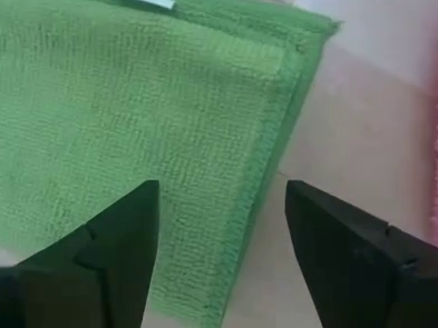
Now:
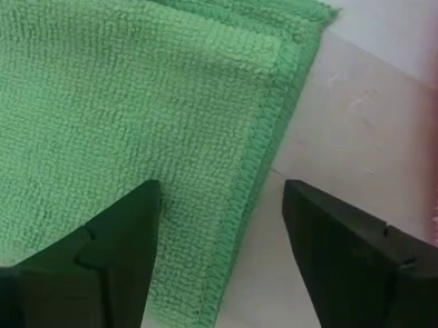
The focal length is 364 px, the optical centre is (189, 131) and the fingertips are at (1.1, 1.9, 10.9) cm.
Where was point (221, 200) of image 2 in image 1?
[228, 200]
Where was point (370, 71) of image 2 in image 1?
[369, 78]
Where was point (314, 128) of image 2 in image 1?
[317, 132]
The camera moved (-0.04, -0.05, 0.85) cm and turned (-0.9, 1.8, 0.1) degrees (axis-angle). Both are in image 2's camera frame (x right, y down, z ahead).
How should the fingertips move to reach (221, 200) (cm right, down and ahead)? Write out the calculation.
In image 1: (228, 200)
Lens distortion: small
Corrected for the turn = (228, 200) rotated by (0.9, -1.8, -0.1) degrees = (216, 194)
Disparity in y = 194 - 200 = -6 px, too small to triangulate
Estimated depth ~ 11.1 cm
Right of the camera = (x - centre x) * depth / focal length = (221 - 189) * 11.1 / 364 = 1.0 cm
Down from the camera = (y - centre y) * depth / focal length = (200 - 131) * 11.1 / 364 = 2.1 cm
Offset = (right, down, depth) - fingertips = (1.0, 2.1, 11.1) - (1.1, 1.9, 10.9) = (-0.1, 0.2, 0.2) cm
Would closing now pinch that exact spot? yes
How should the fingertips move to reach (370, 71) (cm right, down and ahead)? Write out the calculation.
In image 1: (369, 78)
Lens distortion: small
Corrected for the turn = (369, 78) rotated by (0.9, -1.8, -0.1) degrees = (355, 73)
Disparity in x = 355 - 370 = -15 px
Pixels from centre = 355 - 189 = 166 px
Depth = (focal length * move right - pixels from centre * move ahead) / disparity = (364 * (-0.04) - 166 * 0.85) / (-15) = (-14.56 - 141.1) / (-15) = -155.66 / (-15) = 10.4 cm
Right of the camera = (x - centre x) * depth / focal length = (370 - 189) * 10.4 / 364 = 5.2 cm
Down from the camera = (y - centre y) * depth / focal length = (71 - 131) * 10.4 / 364 = -1.7 cm
Offset = (right, down, depth) - fingertips = (5.2, -1.7, 10.4) - (1.1, 1.9, 10.9) = (4.1, -3.6, -0.5) cm
Would closing now pinch that exact spot? no
